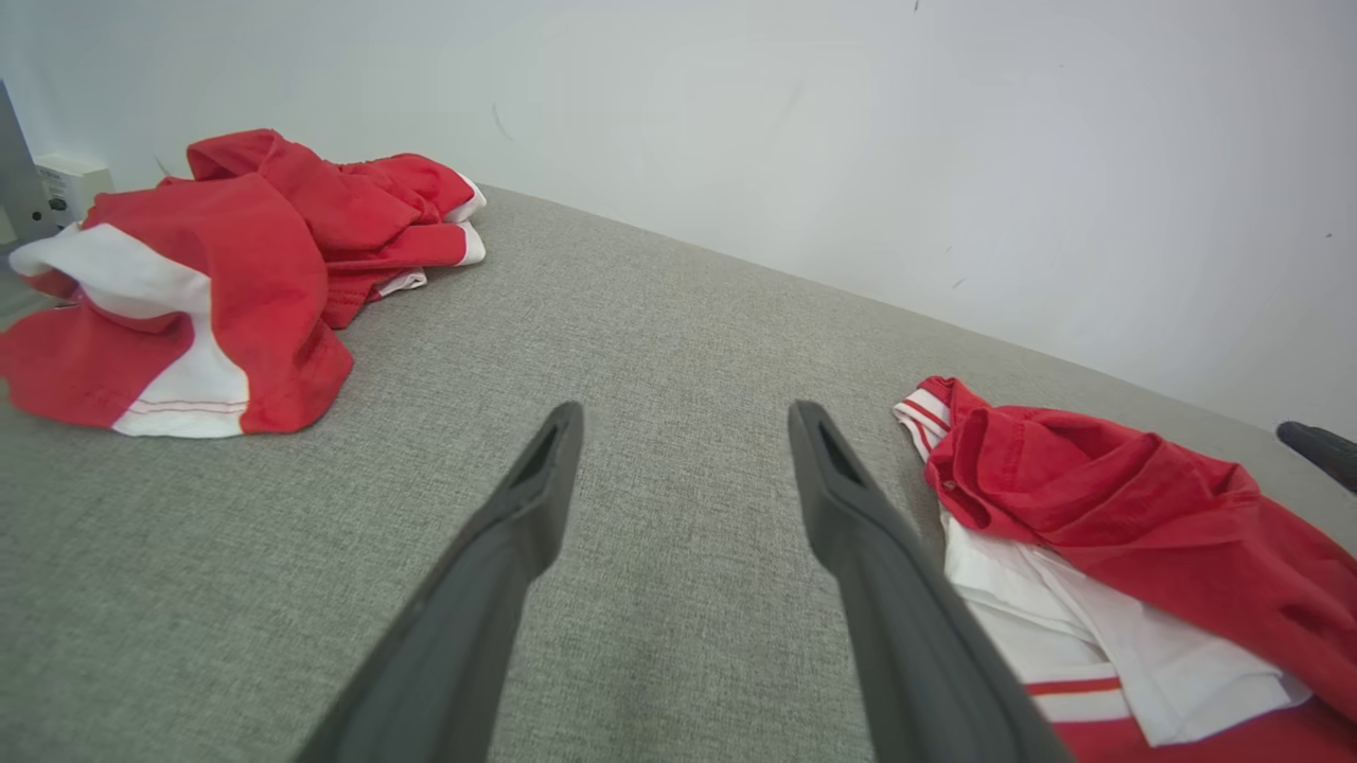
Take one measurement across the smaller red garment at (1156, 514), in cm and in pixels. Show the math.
Actual size ≈ 5.9 cm
Edge pixels: (1119, 589), (1190, 450)
Size in pixels = √((1190 − 1119)² + (589 − 450)²) = 156 px
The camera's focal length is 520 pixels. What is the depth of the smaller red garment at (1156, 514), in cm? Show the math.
Distance from the camera = focal length × actual size ÷ size in pixels = 520 × 5.9 ÷ 156 = 19.7 cm
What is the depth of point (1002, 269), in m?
0.596
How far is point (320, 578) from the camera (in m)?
0.155
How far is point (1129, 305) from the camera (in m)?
0.599
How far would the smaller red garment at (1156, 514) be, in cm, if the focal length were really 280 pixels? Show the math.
Distance from the camera = focal length × actual size ÷ size in pixels = 280 × 5.9 ÷ 156 = 10.6 cm
